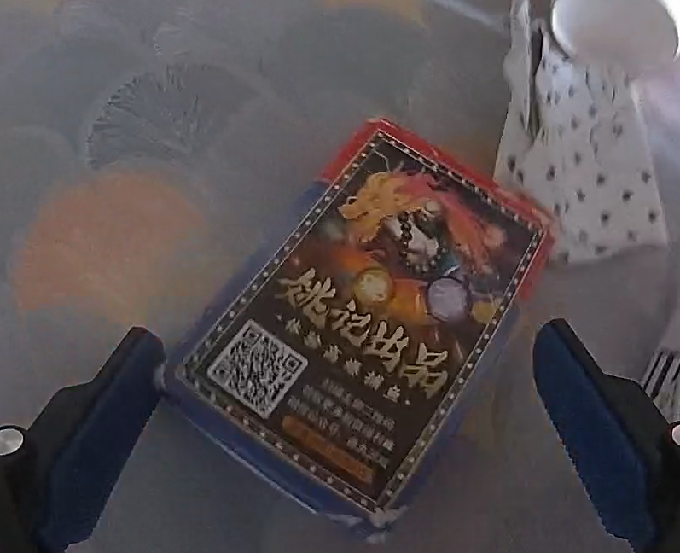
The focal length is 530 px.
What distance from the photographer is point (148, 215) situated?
14.7 cm

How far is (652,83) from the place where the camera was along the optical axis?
190 millimetres

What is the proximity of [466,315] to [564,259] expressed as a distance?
53 mm

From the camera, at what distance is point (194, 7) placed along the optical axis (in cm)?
18.2

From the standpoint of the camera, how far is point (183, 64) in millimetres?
170

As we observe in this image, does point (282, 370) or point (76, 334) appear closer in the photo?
point (282, 370)

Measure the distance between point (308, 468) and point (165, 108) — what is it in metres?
0.12

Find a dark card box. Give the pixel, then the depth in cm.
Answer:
(361,310), 11.8 cm

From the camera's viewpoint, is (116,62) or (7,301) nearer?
(7,301)

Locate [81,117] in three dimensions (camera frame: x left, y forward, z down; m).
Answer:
(0.090, 0.159, -0.052)

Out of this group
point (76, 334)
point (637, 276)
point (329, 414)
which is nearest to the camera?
point (329, 414)

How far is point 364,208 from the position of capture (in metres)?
0.13

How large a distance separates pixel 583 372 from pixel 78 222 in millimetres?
140

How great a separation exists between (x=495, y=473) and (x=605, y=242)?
8.0 centimetres

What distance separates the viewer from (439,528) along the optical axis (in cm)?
12.2

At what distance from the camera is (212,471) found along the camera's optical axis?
124 millimetres

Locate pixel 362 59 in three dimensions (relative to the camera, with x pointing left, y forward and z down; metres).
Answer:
(-0.008, 0.176, -0.077)

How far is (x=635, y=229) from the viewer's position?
0.502 feet
